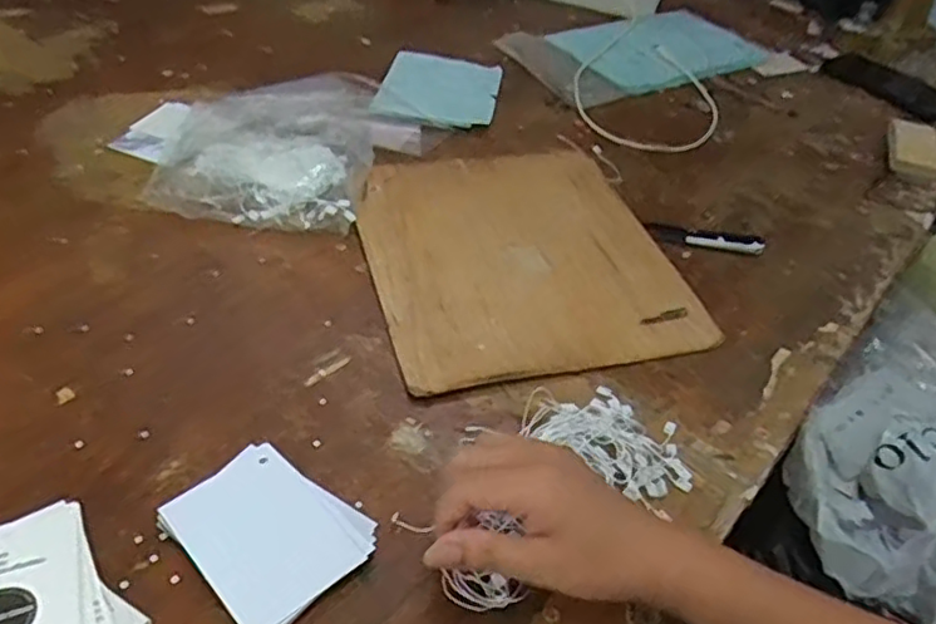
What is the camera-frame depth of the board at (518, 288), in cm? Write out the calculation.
Edge pixels: (393, 350), (701, 299)
True size across the view ≈ 26.0 cm
Size in the image = √((701 − 393)² + (350 − 299)²) = 312 px
Focal length ≈ 740 px
Distance = focal length × true size ÷ size in the image = 740 × 26.0 ÷ 312 = 61.7 cm
